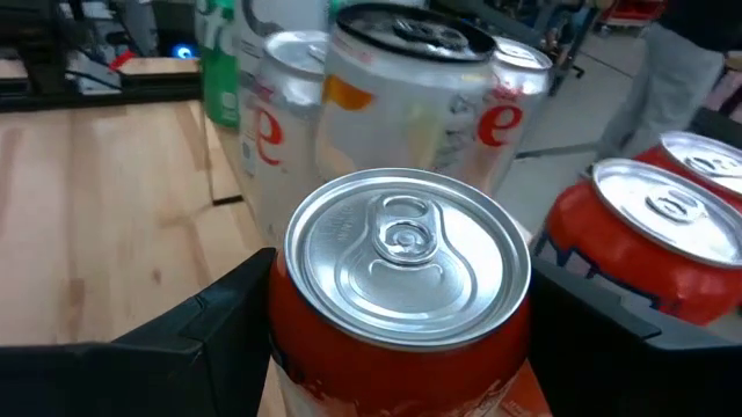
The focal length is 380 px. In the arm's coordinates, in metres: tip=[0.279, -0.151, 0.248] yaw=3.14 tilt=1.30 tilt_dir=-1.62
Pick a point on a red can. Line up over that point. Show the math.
Red can: pixel (689, 154)
Going straight down, the gripper lands at: (405, 269)
Offset right in the image ≈ 0.139 m
Offset up in the image ≈ 0.077 m
Image right, in the arm's axes = (cos(yaw), sin(yaw)) = (cos(3.14), sin(3.14)) = (-1.000, 0.002)
Image up, in the arm's axes = (-sin(yaw), cos(yaw)) = (-0.002, -1.000)
Move = offset right × image right + offset up × image up = 0.139 × (-1.000, 0.002) + 0.077 × (-0.002, -1.000) = (-0.139, -0.077) m
Target = tip + move = (0.279, -0.151) + (-0.139, -0.077) = (0.140, -0.228) m
Length of the move = √((-0.139)² + (-0.077)²) = 0.159 m
Lined up before moving (within 0.02 m)? 0.159 ≥ 0.02, so no
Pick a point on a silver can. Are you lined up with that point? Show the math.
Silver can: pixel (408, 67)
Going straight down, the gripper lands at: (405, 269)
Offset right in the image ≈ -0.007 m
Offset up in the image ≈ 0.031 m
Image right, in the arm's axes = (cos(yaw), sin(yaw)) = (cos(3.14), sin(3.14)) = (-1.000, 0.002)
Image up, in the arm's axes = (-sin(yaw), cos(yaw)) = (-0.002, -1.000)
Move = offset right × image right + offset up × image up = -0.007 × (-1.000, 0.002) + 0.031 × (-0.002, -1.000) = (0.007, -0.031) m
Target = tip + move = (0.279, -0.151) + (0.007, -0.031) = (0.286, -0.182) m
Length of the move = √(0.007² + (-0.031)²) = 0.032 m
Lined up (within 0.02 m)? 0.032 ≥ 0.02, so no
